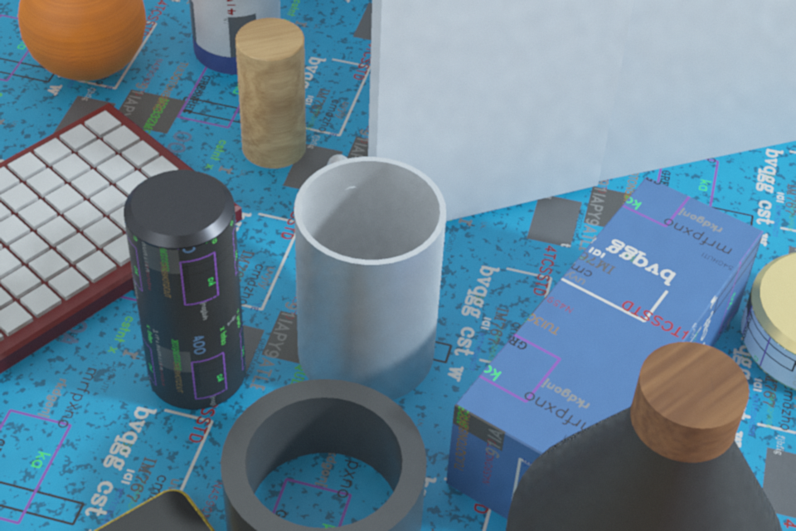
What's the camera depth reading for the can near x=187, y=286? Answer in centimetres. Answer in JSON. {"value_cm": 68.2}
Camera distance of the mug near x=368, y=299? Answer in centimetres. Answer in JSON. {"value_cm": 70.2}
The box near x=600, y=334 is how far from the camera? Answer in centimetres. Answer in JSON. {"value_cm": 71.5}
